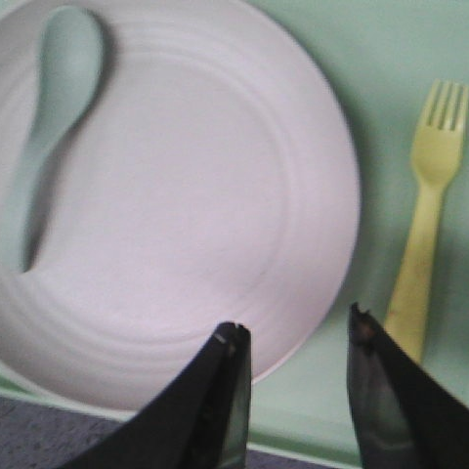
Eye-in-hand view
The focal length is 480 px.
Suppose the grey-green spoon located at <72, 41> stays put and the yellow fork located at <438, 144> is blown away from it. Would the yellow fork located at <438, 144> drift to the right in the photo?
yes
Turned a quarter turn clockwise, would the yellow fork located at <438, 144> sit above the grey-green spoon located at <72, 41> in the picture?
no
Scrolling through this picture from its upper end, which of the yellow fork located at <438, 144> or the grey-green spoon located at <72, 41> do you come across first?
the grey-green spoon
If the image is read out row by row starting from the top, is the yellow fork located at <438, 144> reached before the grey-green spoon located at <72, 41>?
no
